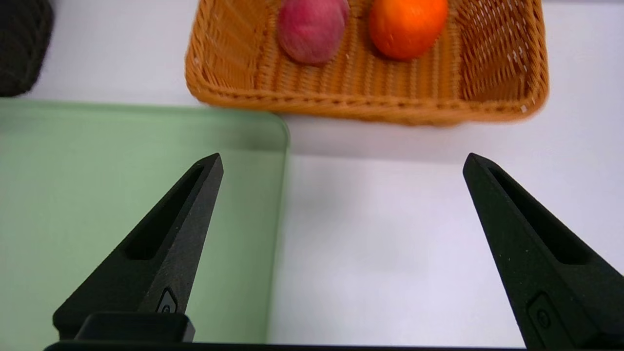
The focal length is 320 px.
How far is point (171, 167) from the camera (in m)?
0.341
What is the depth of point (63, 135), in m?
0.359
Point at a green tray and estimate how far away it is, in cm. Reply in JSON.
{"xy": [124, 149], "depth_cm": 35.0}
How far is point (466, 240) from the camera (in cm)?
30.6
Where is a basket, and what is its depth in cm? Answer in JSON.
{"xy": [477, 81], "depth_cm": 31.4}
